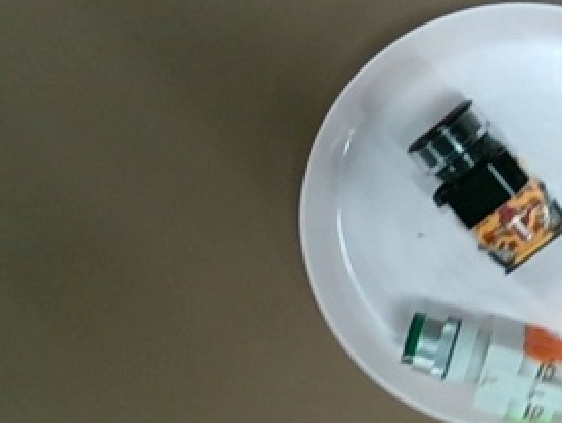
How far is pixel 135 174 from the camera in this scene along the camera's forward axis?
0.381 m

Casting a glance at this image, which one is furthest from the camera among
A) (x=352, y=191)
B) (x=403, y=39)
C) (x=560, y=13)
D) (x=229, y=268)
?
(x=229, y=268)

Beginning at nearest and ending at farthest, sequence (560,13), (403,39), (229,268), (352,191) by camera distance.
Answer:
(560,13) < (403,39) < (352,191) < (229,268)

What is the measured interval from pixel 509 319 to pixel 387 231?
0.221 feet

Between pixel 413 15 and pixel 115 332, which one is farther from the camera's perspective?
pixel 115 332

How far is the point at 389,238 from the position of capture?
35.2 cm

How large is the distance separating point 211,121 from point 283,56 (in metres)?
0.045

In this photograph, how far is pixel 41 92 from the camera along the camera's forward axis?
0.385 m

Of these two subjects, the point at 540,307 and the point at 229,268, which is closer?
the point at 540,307

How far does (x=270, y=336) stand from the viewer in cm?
37.9

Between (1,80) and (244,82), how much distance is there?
0.116 m

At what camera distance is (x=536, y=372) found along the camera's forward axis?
0.316m

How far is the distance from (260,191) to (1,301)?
0.470ft

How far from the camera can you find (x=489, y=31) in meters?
0.315

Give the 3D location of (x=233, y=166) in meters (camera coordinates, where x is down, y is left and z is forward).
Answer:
(-0.020, 0.020, 0.367)

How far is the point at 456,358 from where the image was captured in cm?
33.3

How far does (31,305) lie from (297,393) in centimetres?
13.6

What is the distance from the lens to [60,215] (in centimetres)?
39.5

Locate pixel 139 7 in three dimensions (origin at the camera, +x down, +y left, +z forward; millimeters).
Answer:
(-91, 61, 364)

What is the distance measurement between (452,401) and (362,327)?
51mm

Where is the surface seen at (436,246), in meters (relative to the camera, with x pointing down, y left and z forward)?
(0.015, -0.069, 0.346)

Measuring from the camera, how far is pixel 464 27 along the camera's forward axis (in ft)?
1.034

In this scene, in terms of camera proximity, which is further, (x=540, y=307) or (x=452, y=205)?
(x=540, y=307)
